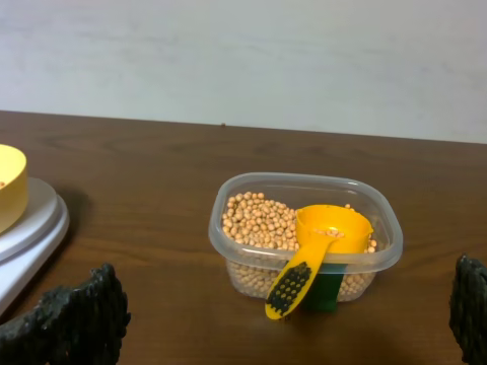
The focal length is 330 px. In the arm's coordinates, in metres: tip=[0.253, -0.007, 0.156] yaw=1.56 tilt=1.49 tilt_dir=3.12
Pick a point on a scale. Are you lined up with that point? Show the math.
Scale: pixel (0, 264)
Going straight down, the gripper lands: below the picture
Gap right in the picture ≈ -0.220 m
Gap up in the picture ≈ 0.132 m
Picture right, in the arm's axes = (cos(yaw), sin(yaw)) = (cos(1.56), sin(1.56)) = (0.011, 1.000)
Picture up, in the arm's axes = (-sin(yaw), cos(yaw)) = (-1.000, 0.011)
Move = gap right * picture right + gap up * picture up = -0.220 * (0.011, 1.000) + 0.132 * (-1.000, 0.011) = (-0.134, -0.219) m
New position = tip + move = (0.253, -0.007) + (-0.134, -0.219) = (0.119, -0.226) m
Distance to move = sqrt((-0.134)^2 + (-0.219)^2) = 0.257 m
Lined up (within 0.02 m)? 0.257 >= 0.02, so no
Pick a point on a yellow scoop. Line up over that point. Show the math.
Yellow scoop: pixel (334, 228)
Going straight down, the gripper lands: below the picture
Gap right in the picture ≈ 0.057 m
Gap up in the picture ≈ 0.182 m
Picture right, in the arm's axes = (cos(yaw), sin(yaw)) = (cos(1.56), sin(1.56)) = (0.011, 1.000)
Picture up, in the arm's axes = (-sin(yaw), cos(yaw)) = (-1.000, 0.011)
Move = gap right * picture right + gap up * picture up = 0.057 * (0.011, 1.000) + 0.182 * (-1.000, 0.011) = (-0.181, 0.059) m
New position = tip + move = (0.253, -0.007) + (-0.181, 0.059) = (0.072, 0.052) m
Distance to move = sqrt((-0.181)^2 + 0.059^2) = 0.190 m
Already lined up (within 0.02 m)? 0.190 >= 0.02, so no
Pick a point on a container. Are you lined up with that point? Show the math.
Container: pixel (301, 191)
Going straight down, the gripper lands: below the picture
Gap right in the picture ≈ 0.027 m
Gap up in the picture ≈ 0.217 m
Picture right, in the arm's axes = (cos(yaw), sin(yaw)) = (cos(1.56), sin(1.56)) = (0.011, 1.000)
Picture up, in the arm's axes = (-sin(yaw), cos(yaw)) = (-1.000, 0.011)
Move = gap right * picture right + gap up * picture up = 0.027 * (0.011, 1.000) + 0.217 * (-1.000, 0.011) = (-0.217, 0.029) m
New position = tip + move = (0.253, -0.007) + (-0.217, 0.029) = (0.036, 0.022) m
Distance to move = sqrt((-0.217)^2 + 0.029^2) = 0.219 m
Lined up (within 0.02 m)? 0.219 >= 0.02, so no
